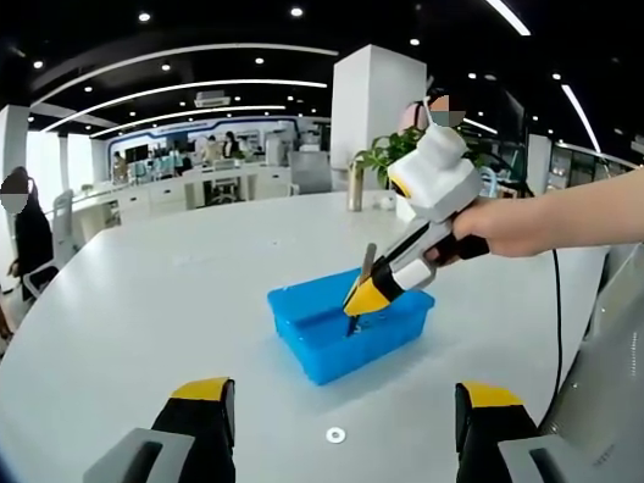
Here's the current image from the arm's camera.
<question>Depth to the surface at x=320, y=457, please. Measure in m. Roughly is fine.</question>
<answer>0.15 m</answer>
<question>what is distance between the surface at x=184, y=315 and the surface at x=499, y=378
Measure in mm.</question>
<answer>430 mm</answer>
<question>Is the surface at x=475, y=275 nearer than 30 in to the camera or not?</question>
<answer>Yes</answer>
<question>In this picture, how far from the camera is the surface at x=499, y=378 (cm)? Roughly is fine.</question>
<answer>21 cm</answer>
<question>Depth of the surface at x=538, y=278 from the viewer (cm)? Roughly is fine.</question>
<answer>41 cm</answer>
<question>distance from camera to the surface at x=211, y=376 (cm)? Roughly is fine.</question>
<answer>24 cm</answer>
